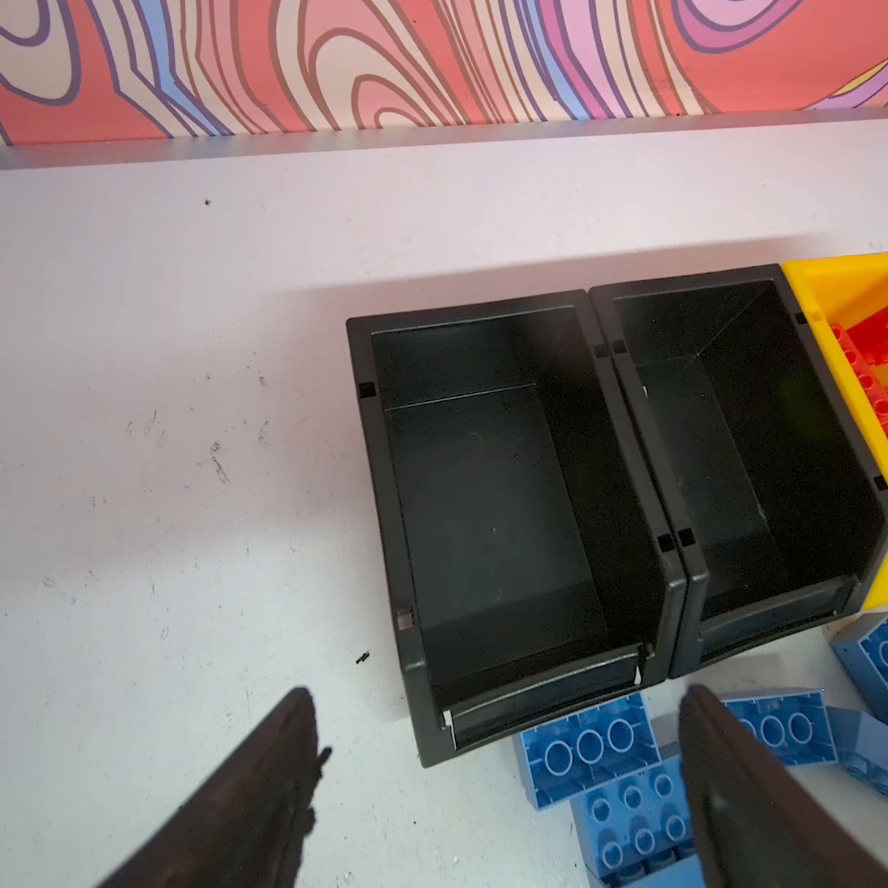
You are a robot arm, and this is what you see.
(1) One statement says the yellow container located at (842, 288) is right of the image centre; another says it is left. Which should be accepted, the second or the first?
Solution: The first
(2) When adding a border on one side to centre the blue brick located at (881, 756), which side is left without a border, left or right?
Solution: Left
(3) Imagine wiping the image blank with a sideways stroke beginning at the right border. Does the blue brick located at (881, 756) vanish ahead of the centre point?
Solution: Yes
